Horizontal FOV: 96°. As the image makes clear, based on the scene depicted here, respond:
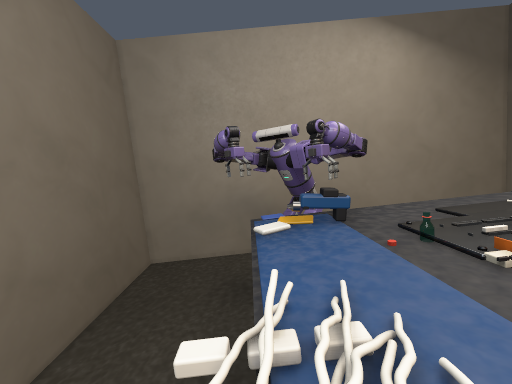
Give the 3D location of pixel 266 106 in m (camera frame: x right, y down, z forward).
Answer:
(0.122, -0.997, 2.699)

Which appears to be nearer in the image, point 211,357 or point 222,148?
point 211,357

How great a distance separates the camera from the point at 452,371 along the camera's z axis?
0.952 feet

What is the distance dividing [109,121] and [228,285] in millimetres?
1971

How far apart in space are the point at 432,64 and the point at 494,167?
1.492m

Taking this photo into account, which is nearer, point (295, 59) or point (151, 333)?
point (151, 333)

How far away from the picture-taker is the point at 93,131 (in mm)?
2032

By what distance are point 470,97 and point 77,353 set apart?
4465 millimetres

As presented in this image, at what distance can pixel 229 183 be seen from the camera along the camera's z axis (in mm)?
2780

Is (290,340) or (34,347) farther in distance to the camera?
(34,347)

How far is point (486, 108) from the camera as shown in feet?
9.134

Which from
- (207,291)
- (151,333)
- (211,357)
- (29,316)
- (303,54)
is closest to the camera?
(211,357)

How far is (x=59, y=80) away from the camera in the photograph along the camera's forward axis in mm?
1709

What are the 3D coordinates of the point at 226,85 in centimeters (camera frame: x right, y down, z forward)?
(-33.9, -122.4, 265.9)

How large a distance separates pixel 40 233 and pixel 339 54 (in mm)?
3188

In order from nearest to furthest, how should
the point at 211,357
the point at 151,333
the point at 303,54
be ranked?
the point at 211,357 → the point at 151,333 → the point at 303,54

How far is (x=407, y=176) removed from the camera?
9.323 feet

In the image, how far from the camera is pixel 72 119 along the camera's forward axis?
70.78 inches

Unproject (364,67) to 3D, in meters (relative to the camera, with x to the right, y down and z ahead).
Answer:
(1.260, -1.446, 2.688)

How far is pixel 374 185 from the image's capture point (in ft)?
9.318

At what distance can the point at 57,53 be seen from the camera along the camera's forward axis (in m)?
1.717

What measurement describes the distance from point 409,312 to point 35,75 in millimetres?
2263

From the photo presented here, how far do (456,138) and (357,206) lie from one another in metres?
1.444
